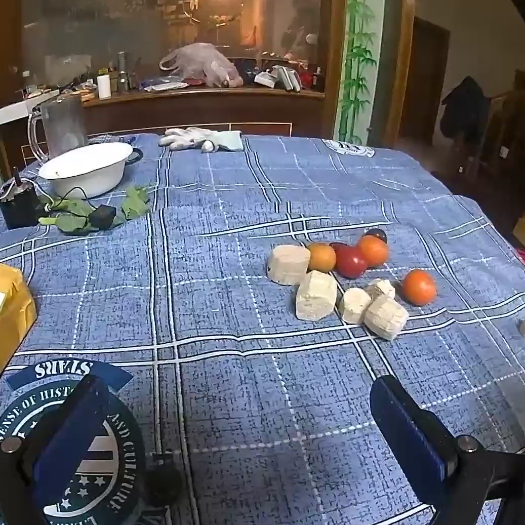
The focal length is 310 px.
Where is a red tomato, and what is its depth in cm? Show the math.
Location: (350, 260)
Edges: (349, 245), (351, 279)
Span in pixels = sqrt((351 - 349)^2 + (279 - 245)^2) = 34 px
True span: about 3.3 cm
Distance = focal length * true span / span in pixels = 310 * 3.3 / 34 = 30.1 cm
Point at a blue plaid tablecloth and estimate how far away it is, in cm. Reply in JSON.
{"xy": [243, 258], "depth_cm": 30.7}
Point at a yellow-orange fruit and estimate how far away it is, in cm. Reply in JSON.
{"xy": [321, 256], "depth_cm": 28.3}
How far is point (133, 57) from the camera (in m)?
0.837
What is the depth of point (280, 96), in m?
0.837
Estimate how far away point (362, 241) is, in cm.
30.0
